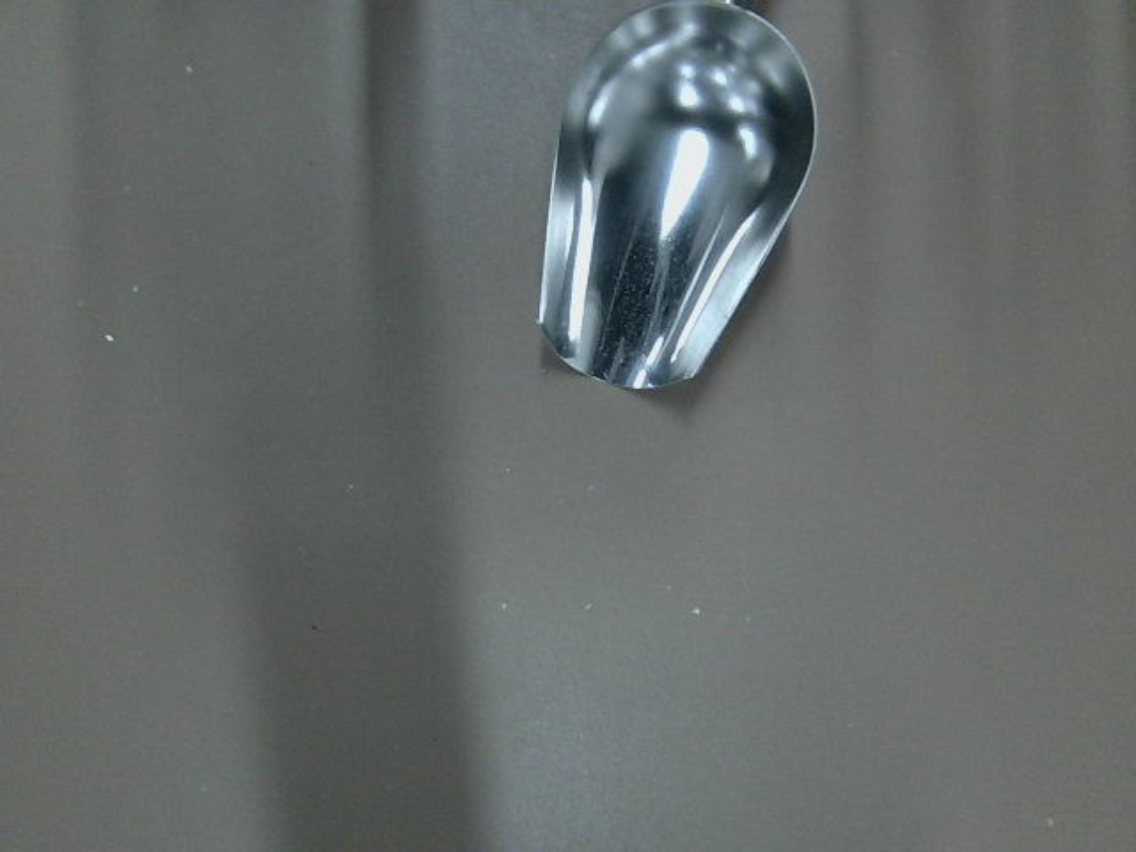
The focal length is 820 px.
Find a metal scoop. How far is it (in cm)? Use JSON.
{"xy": [687, 125], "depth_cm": 31.9}
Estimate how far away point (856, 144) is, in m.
0.350
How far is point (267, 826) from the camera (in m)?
0.347
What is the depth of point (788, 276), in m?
0.350
